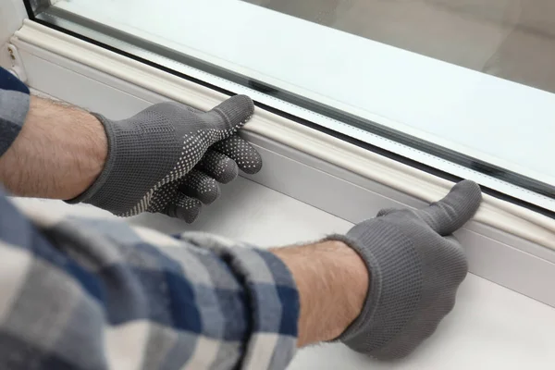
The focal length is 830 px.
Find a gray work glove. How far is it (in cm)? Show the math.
Position in the image: (173, 158)
Endpoints: (69, 201), (252, 112)
Span in pixels = √((252 − 69)² + (201 − 112)²) = 203 px
Actual span ≈ 17.0 cm
Distance from the camera = focal length × actual span ÷ span in pixels = 830 × 17.0 ÷ 203 = 69.5 cm
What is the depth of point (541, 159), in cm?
69.8
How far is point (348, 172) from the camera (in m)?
0.698
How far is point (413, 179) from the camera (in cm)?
68.4
